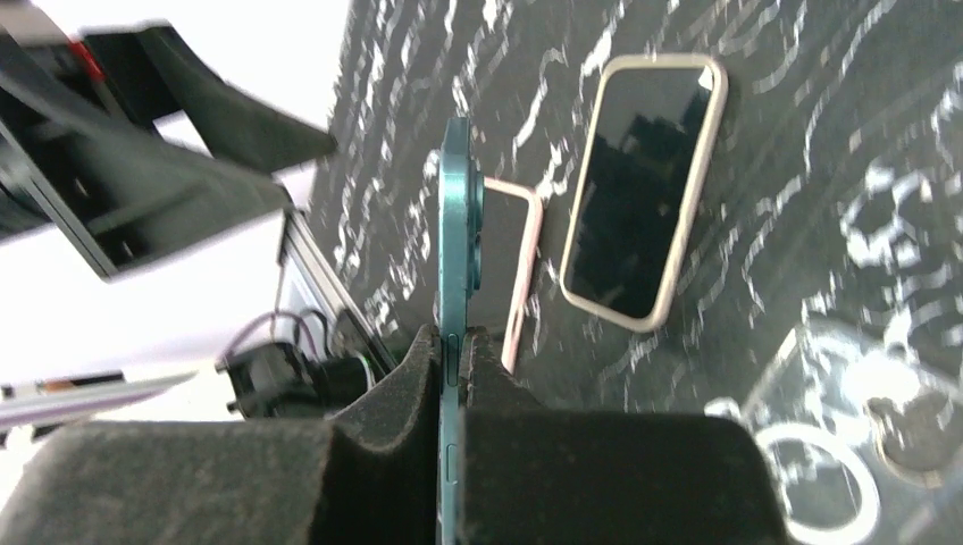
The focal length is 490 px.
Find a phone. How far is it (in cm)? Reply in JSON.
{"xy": [660, 99], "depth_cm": 27.3}
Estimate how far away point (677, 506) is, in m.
0.03
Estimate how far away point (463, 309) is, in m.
0.13
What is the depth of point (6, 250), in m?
0.56
